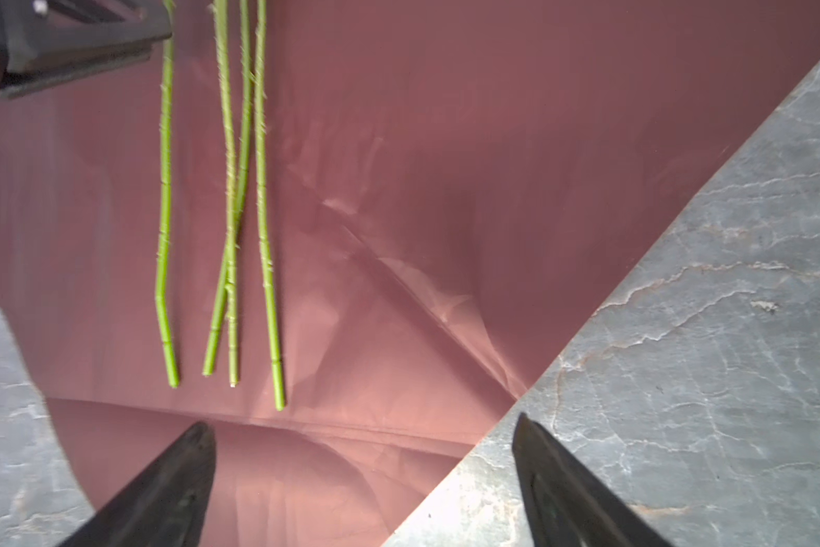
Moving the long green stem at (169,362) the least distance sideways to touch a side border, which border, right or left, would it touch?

Left.

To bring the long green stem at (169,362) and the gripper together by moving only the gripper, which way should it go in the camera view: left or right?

Left.

